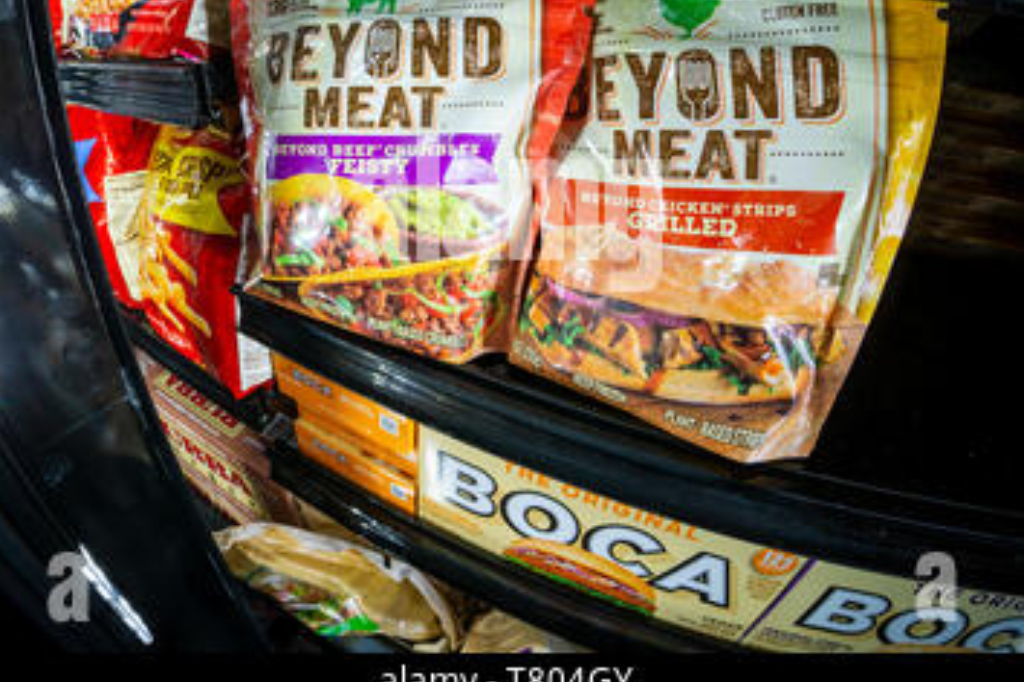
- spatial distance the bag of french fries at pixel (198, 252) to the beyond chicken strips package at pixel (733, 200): 364 millimeters
